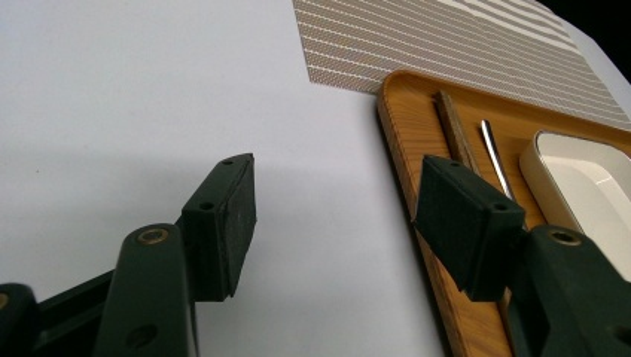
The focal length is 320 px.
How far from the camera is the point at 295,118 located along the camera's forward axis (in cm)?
15.9

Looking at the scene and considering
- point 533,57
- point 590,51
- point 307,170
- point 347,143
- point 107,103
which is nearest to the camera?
point 107,103

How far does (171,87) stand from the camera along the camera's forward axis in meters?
0.135

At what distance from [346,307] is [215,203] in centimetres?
7.8

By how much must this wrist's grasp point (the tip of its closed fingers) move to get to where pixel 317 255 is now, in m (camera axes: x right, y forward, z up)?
(-0.009, 0.016, -0.028)

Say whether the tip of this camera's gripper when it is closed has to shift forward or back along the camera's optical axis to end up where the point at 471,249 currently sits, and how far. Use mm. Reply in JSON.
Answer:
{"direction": "back", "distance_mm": 32}

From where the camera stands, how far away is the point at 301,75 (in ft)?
0.583

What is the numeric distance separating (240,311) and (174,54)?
0.371ft

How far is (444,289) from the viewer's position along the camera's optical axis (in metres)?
0.138

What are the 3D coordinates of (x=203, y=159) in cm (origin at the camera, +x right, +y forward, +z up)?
(-4.4, 12.5, 0.7)

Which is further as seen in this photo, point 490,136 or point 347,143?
point 490,136

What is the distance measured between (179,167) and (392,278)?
10.0cm

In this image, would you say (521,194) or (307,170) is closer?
(307,170)

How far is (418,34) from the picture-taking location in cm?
26.7

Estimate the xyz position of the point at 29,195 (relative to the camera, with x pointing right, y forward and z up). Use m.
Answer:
(-0.085, 0.095, -0.005)

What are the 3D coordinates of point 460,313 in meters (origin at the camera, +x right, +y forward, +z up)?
(0.064, 0.142, -0.060)

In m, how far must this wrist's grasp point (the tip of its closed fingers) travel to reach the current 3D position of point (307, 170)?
0.038

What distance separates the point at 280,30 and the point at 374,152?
0.290ft

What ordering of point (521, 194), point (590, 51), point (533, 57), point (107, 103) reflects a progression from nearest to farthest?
point (107, 103) < point (521, 194) < point (533, 57) < point (590, 51)

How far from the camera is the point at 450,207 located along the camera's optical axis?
0.088 metres

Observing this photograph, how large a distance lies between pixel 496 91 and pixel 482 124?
0.075 meters

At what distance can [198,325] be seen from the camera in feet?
0.325

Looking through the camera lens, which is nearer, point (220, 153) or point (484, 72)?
point (220, 153)

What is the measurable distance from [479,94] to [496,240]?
193 mm

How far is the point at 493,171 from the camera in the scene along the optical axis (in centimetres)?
20.9

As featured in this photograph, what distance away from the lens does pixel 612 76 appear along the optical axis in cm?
47.6

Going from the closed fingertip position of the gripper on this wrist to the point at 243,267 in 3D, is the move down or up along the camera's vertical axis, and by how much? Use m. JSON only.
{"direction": "down", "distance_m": 0.029}
